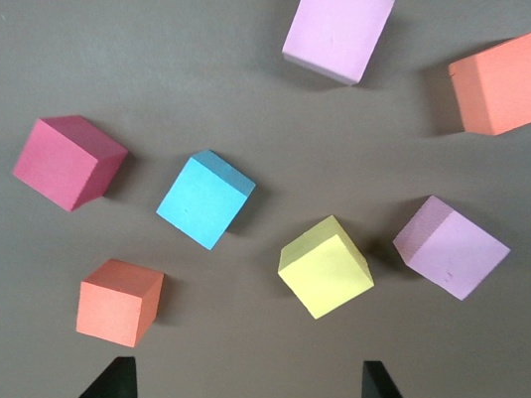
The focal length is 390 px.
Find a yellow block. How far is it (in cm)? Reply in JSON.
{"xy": [326, 266], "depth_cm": 33.9}
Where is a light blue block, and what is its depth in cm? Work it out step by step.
Pixel: (205, 199)
Endpoints: (176, 177), (234, 217)
Size in pixels = sqrt((234 - 176)^2 + (217 - 177)^2) = 70 px
Real size: about 6.0 cm
Distance from the camera = focal length * real size / size in pixels = 390 * 6.0 / 70 = 33.4 cm
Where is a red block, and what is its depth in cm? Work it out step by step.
Pixel: (67, 160)
Endpoints: (30, 134), (108, 186)
Size in pixels = sqrt((108 - 30)^2 + (186 - 134)^2) = 94 px
Real size: about 8.2 cm
Distance from the camera = focal length * real size / size in pixels = 390 * 8.2 / 94 = 34.0 cm
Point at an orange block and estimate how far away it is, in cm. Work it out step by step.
Pixel: (119, 302)
Endpoints: (107, 341), (128, 263)
Size in pixels = sqrt((128 - 107)^2 + (341 - 263)^2) = 81 px
Real size: about 8.2 cm
Distance from the camera = focal length * real size / size in pixels = 390 * 8.2 / 81 = 39.5 cm
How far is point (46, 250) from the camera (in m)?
0.427
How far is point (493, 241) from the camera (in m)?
0.321
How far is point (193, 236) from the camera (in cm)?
34.3
